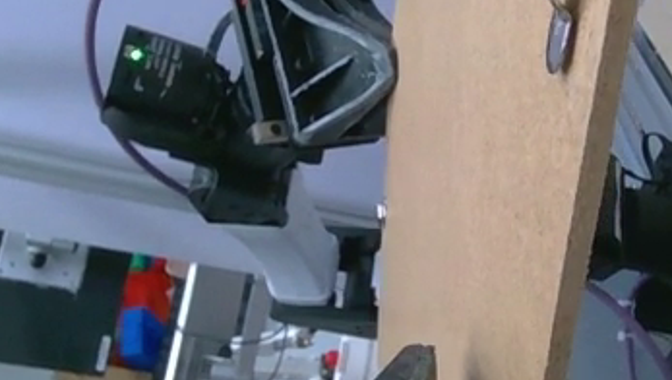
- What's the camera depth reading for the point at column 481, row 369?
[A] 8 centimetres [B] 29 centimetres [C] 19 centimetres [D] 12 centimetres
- D
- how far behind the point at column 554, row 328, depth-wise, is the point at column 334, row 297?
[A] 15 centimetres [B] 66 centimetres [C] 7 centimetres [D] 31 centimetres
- B
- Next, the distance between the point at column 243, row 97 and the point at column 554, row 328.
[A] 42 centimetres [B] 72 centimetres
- A
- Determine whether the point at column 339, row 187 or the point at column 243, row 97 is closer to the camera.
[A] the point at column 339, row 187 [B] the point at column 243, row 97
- B
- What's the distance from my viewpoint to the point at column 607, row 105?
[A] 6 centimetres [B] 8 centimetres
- B
